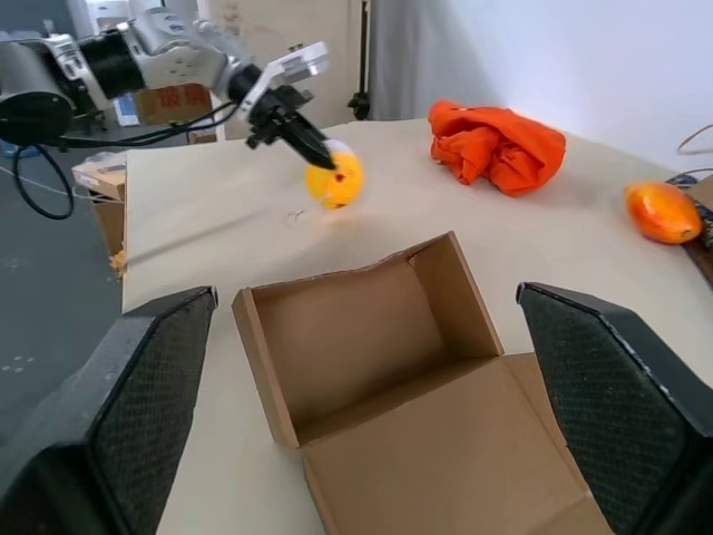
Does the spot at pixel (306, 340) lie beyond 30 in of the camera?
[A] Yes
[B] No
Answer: B
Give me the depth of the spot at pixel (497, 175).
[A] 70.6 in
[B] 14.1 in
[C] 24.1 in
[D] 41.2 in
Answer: C
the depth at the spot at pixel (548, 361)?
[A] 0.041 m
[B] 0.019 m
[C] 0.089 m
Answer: C
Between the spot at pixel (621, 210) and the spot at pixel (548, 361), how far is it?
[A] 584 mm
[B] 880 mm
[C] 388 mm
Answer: A
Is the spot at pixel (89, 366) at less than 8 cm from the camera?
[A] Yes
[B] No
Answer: A
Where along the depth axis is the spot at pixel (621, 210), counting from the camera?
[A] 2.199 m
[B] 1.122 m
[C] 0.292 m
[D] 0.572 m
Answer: D
